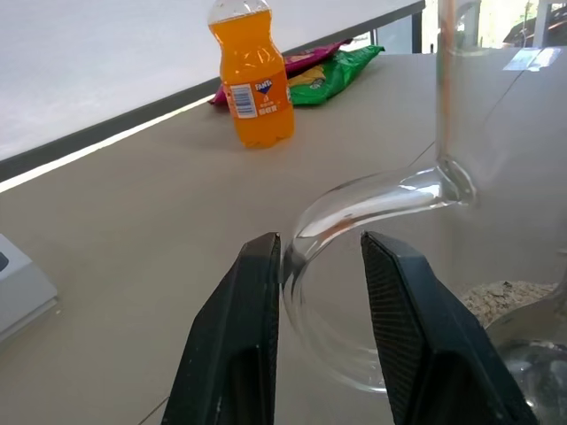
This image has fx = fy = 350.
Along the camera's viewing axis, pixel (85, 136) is 0.62 m out.
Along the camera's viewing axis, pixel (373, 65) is 0.59 m out.
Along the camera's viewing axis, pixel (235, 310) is 0.07 m out.
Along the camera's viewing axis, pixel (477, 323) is 0.06 m out.
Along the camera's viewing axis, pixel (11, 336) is 0.22 m out.
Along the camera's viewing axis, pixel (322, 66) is 0.52 m out.
